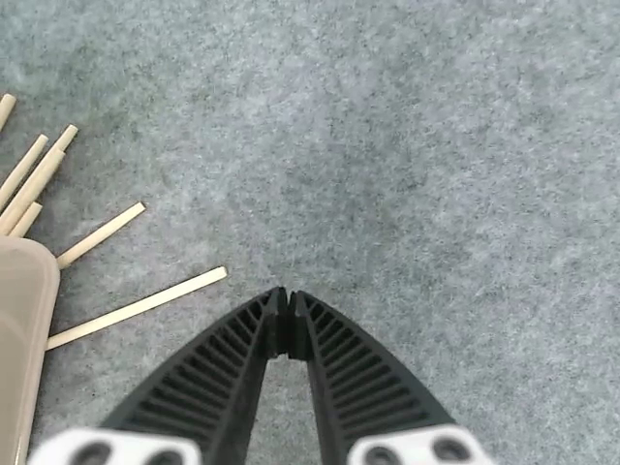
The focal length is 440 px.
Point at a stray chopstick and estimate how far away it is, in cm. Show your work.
Position in the image: (211, 276)
Edges: (48, 344), (226, 271)
Size in pixels = √((226 - 48)² + (344 - 271)²) = 192 px
Real size ≈ 9.1 cm
Depth = focal length · real size / size in pixels = 440 · 9.1 / 192 = 20.9 cm
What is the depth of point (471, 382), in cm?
18.9
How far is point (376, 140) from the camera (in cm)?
20.6
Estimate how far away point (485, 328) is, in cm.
19.1
